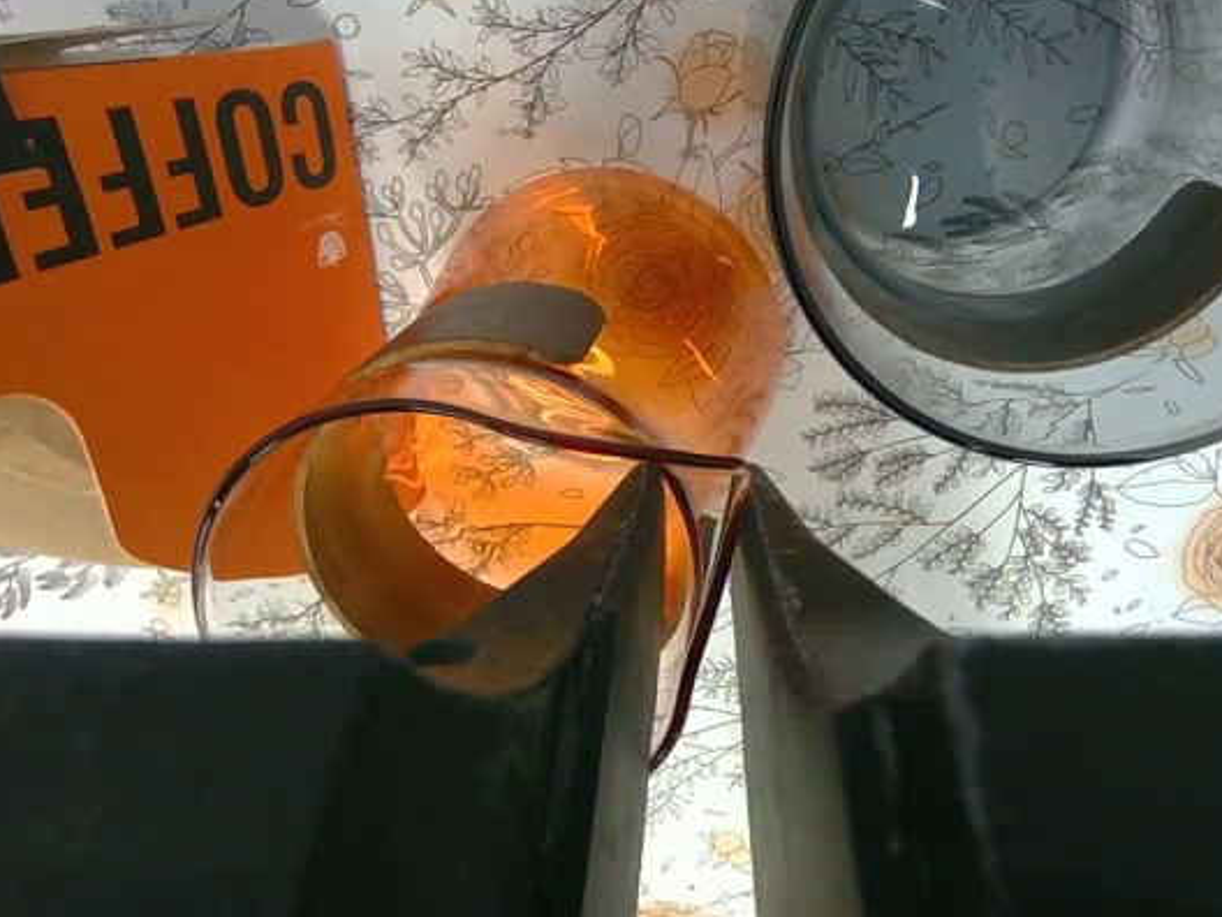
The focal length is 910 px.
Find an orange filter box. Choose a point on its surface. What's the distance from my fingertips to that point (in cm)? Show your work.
Where the fingertips would meet: at (692, 489), depth ≈ 14.9 cm
Orange filter box: at (167, 274), depth ≈ 17.5 cm
Forward = object depth - fingertip depth = 17.5 - 14.9 = 2.6 cm
Right of the fingertips ≈ -10.2 cm
Down from the fingertips ≈ -3.8 cm
Straight-line distance = sqrt(forward^2 + right^2 + down^2) = sqrt(2.6^2 + (-10.2)^2 + (-3.8)^2) = 11.2 cm
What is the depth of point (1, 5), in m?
0.227
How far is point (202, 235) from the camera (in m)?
0.183
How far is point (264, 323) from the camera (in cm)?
20.1
